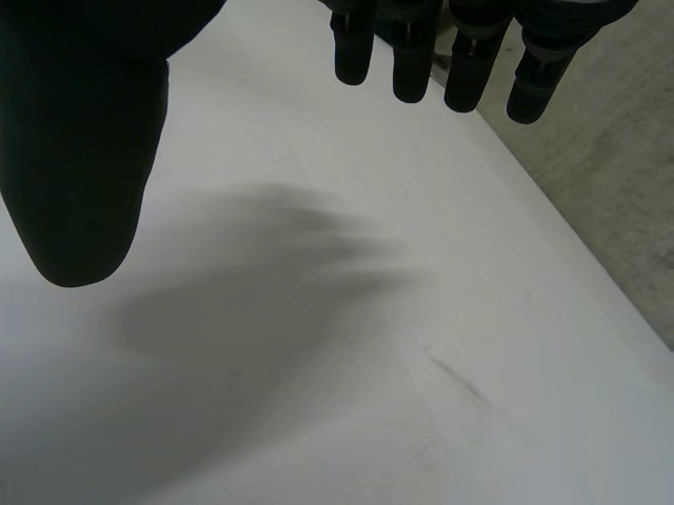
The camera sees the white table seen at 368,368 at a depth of 19.1cm.
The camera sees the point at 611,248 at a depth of 60.7cm.
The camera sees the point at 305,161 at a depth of 26.8cm.
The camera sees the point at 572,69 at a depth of 64.1cm.
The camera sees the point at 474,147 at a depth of 55.2cm.
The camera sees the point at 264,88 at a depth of 29.5cm.
